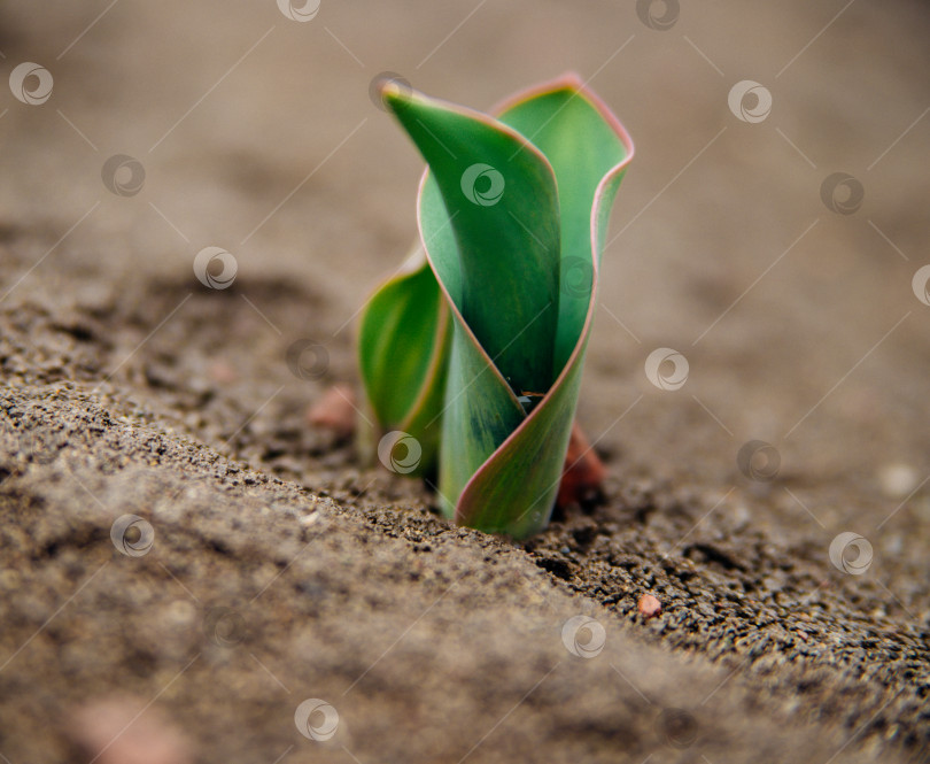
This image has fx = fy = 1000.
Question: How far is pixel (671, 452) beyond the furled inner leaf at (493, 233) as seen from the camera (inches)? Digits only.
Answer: 2.7

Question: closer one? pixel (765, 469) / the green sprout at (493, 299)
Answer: green sprout at (493, 299)

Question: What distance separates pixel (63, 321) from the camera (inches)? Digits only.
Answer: 8.3

